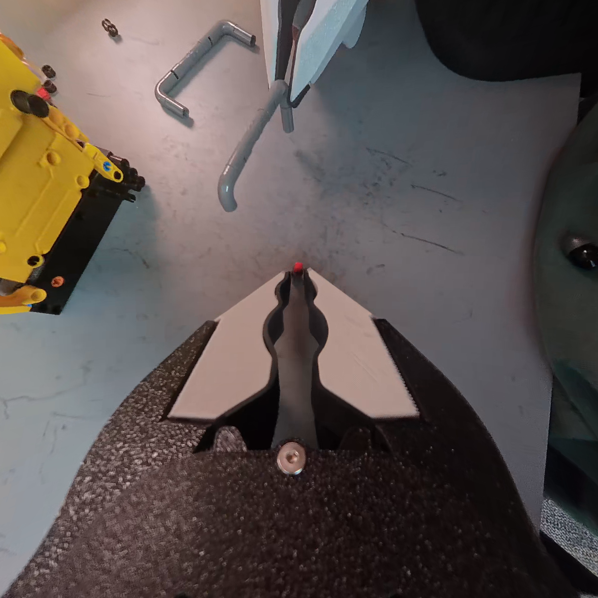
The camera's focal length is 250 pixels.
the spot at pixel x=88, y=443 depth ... 5.7 inches
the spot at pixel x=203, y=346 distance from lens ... 3.3 inches
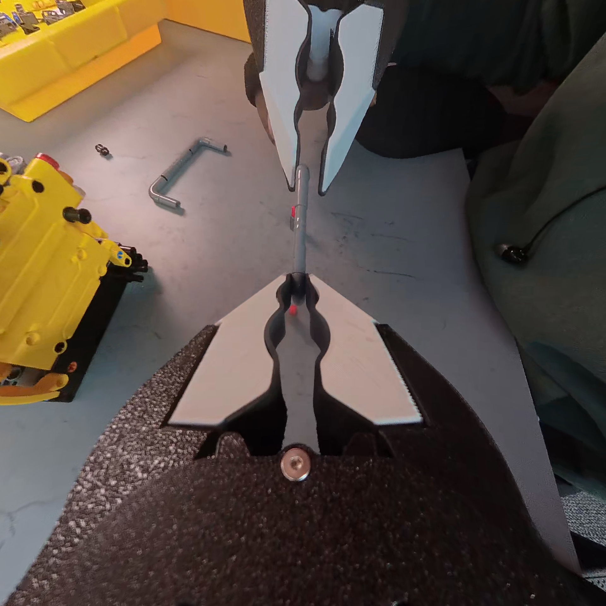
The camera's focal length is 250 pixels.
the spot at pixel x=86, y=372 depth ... 6.5 inches
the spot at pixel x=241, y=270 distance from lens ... 8.0 inches
